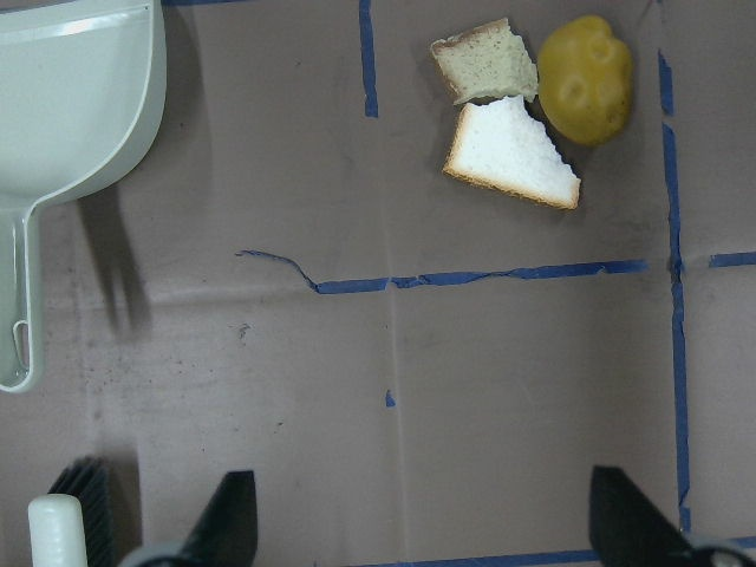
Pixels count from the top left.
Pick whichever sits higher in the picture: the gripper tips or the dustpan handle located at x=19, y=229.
the dustpan handle located at x=19, y=229
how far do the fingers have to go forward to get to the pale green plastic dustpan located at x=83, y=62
29.8 cm
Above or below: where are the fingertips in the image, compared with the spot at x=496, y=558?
above
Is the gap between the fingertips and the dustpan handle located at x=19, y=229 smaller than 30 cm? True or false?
false
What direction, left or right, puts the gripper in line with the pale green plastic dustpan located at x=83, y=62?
left
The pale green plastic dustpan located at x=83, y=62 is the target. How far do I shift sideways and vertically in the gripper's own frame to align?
left 24.9 cm; up 20.2 cm
